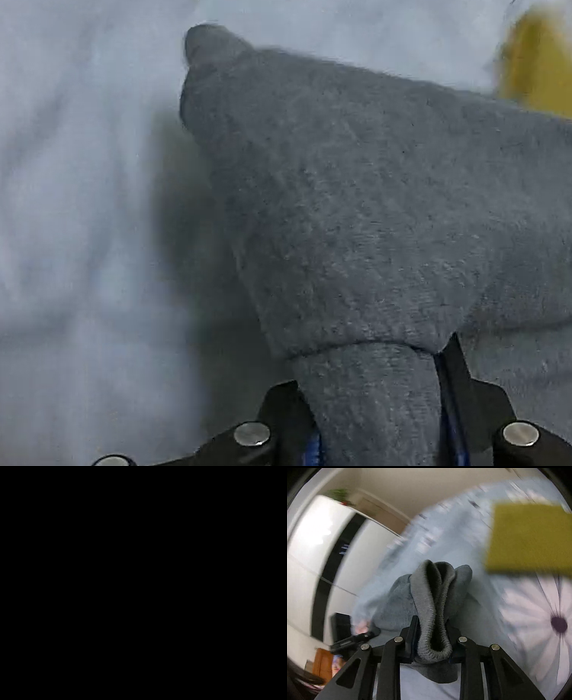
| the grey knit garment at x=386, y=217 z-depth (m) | 0.109 |
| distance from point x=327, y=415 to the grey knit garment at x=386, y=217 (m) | 0.047 |
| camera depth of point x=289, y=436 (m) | 0.087 |
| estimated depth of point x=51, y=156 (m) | 0.162 |
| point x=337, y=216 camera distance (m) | 0.106 |
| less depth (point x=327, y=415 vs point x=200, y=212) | point x=327, y=415 |
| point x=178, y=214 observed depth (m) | 0.186 |
